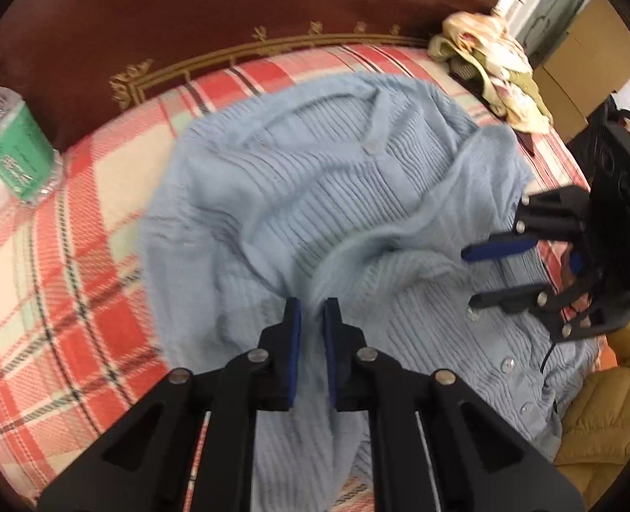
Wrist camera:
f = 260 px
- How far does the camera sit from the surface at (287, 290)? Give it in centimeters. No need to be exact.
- 14cm
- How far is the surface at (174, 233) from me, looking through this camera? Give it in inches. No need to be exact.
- 4in
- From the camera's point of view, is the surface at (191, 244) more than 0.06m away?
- Yes
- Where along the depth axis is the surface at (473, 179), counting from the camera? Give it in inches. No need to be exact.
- 8in
